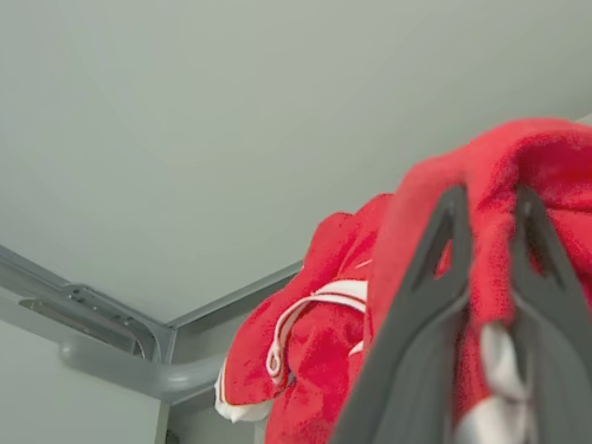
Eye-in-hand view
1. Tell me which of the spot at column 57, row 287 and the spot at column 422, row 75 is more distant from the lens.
The spot at column 57, row 287 is more distant.
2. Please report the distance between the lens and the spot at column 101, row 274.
91.7 cm or so.
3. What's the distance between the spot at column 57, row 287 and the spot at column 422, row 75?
Estimated: 59.2 cm.
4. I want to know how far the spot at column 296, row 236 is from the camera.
Somewhere near 85.0 cm.
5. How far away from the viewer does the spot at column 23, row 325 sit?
The depth is 84.8 cm.
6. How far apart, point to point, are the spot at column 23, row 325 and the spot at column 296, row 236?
I get 34.6 cm.
